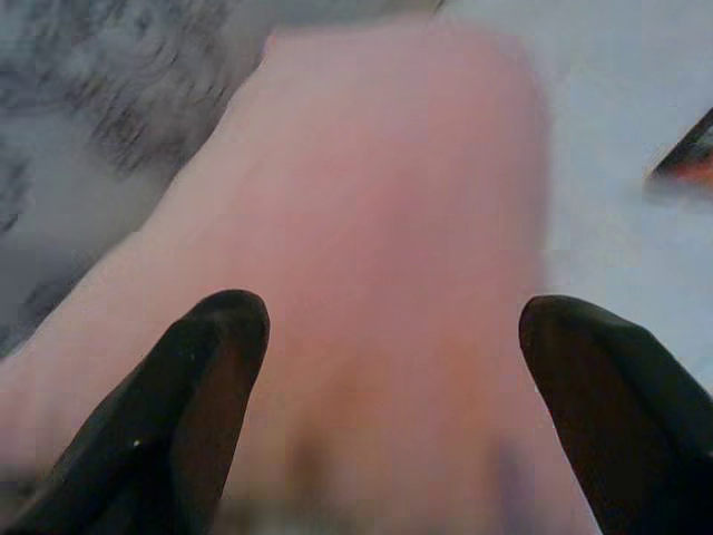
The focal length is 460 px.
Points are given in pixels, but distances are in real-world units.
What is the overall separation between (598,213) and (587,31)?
37.1 centimetres

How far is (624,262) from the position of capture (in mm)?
314

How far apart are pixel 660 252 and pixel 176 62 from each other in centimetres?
36.8

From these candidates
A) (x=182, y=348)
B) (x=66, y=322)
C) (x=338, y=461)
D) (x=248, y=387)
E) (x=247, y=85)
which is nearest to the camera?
(x=182, y=348)

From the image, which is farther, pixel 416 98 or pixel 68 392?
pixel 416 98

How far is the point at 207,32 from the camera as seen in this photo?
360mm

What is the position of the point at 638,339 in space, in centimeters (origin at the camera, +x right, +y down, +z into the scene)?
(4.4, 1.1, 7.3)

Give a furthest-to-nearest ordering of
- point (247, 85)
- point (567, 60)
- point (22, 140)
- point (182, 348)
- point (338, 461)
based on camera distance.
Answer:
1. point (567, 60)
2. point (247, 85)
3. point (22, 140)
4. point (338, 461)
5. point (182, 348)

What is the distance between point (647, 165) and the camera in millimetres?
374

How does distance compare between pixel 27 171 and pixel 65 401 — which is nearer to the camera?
pixel 65 401

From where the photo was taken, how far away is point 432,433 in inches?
6.37

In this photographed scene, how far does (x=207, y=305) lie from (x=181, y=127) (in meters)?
0.289

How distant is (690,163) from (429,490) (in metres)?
0.350

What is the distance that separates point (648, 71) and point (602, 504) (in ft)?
1.809

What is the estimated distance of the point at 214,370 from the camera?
0.072 m

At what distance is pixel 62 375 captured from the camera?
0.187 meters

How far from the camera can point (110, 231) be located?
0.952 feet

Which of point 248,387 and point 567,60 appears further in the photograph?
point 567,60

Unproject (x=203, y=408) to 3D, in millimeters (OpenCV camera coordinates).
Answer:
(-23, 21, 67)

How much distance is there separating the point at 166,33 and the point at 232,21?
7.8 centimetres

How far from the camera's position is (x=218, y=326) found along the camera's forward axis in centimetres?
7.9

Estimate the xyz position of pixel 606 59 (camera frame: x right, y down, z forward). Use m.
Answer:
(0.283, -0.241, 0.526)

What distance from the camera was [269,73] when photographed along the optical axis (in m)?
0.307
